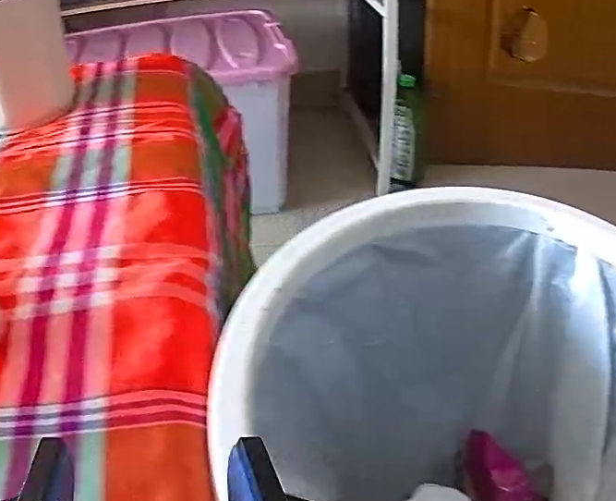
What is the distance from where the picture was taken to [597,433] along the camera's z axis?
0.900 ft

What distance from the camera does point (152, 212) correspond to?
0.871 feet

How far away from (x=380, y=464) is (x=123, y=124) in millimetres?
254

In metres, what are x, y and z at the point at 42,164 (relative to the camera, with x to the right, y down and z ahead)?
(-0.151, -0.053, 0.302)

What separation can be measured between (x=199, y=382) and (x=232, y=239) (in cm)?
13.0

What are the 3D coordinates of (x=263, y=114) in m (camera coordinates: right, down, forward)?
(-0.068, -0.233, 0.959)

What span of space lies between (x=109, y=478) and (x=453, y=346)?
19.7 cm

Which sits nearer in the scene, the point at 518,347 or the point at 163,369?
the point at 163,369

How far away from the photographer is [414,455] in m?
0.302

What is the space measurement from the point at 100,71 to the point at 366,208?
264mm

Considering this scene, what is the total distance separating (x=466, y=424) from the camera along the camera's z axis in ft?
1.003

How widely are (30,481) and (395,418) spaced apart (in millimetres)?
236

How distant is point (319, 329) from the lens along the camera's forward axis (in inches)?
9.89

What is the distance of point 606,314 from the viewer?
268 mm

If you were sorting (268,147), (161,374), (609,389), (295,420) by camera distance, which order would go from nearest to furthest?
(161,374) < (295,420) < (609,389) < (268,147)

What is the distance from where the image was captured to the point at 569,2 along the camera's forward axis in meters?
1.075

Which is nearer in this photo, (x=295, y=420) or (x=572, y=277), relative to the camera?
(x=295, y=420)

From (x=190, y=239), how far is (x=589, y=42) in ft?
4.046

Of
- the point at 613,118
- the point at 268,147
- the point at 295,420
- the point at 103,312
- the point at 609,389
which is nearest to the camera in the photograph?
the point at 103,312

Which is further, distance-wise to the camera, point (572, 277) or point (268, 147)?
point (268, 147)

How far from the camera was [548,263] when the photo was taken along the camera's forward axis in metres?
0.279

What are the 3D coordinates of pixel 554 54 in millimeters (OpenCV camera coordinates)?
(579, -437, 1149)

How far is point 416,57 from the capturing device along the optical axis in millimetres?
1177
